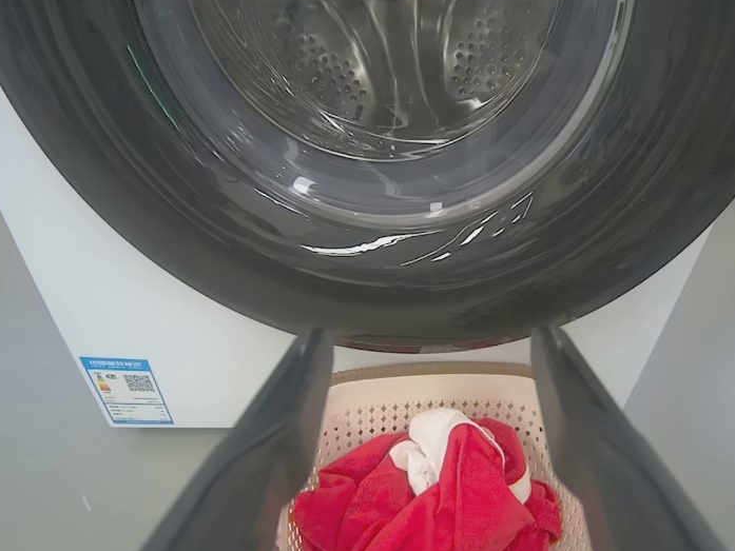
Looking at pixel 16,441 and pixel 240,293, the one further back is pixel 16,441.
A string stretched from pixel 520,92 to pixel 418,272 would measure 168 mm.
From the lens, pixel 120,485 is about 572 mm away.
Comparing pixel 418,272 with pixel 192,437, the object at greater depth is pixel 192,437.
Between pixel 520,92 and pixel 132,531, the one that comes first in depth is pixel 520,92.
Pixel 16,441 and pixel 240,293 sit about 381 mm from each other.
The distance of pixel 132,531 from pixel 192,437 is about 116 mm.
